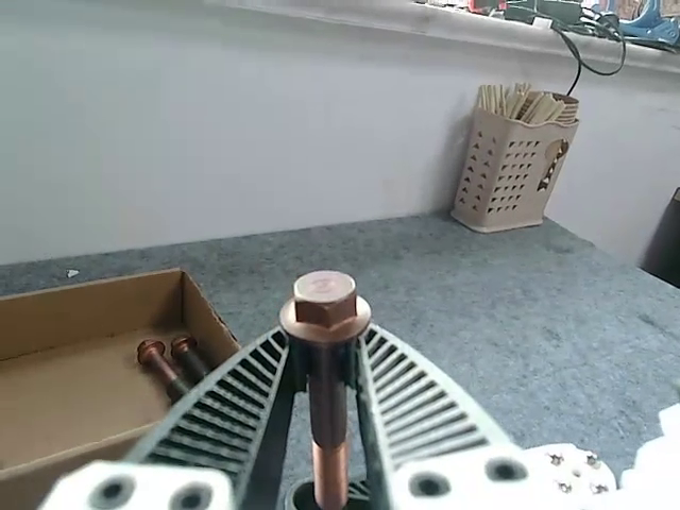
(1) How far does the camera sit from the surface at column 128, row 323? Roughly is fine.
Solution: 0.38m
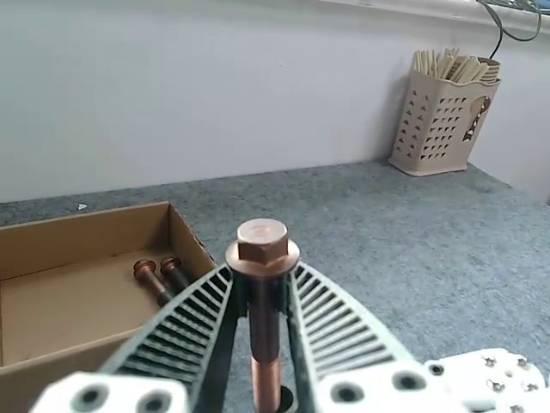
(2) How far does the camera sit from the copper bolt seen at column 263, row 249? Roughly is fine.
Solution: 0.11m
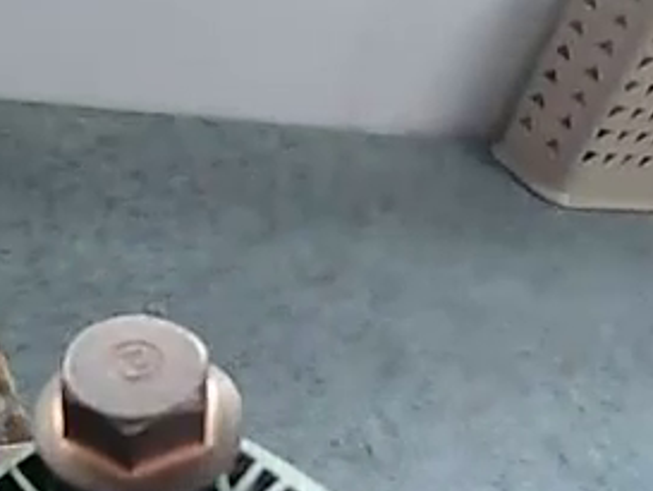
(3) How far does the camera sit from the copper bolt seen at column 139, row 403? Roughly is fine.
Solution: 0.10m
